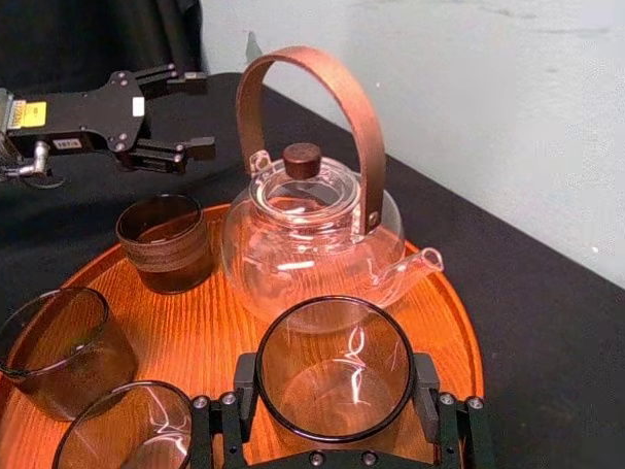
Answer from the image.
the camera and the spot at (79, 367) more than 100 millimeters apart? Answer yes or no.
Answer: yes
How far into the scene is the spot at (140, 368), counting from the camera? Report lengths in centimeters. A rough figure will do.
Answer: 29 centimeters.
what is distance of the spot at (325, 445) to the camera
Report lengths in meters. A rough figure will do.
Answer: Roughly 0.16 meters from the viewpoint.
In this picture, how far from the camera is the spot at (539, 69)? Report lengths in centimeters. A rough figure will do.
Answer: Somewhere near 33 centimeters.
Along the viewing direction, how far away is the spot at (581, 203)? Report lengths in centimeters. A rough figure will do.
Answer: The spot at (581, 203) sits about 34 centimeters away.
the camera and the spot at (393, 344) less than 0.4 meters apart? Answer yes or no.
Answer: yes
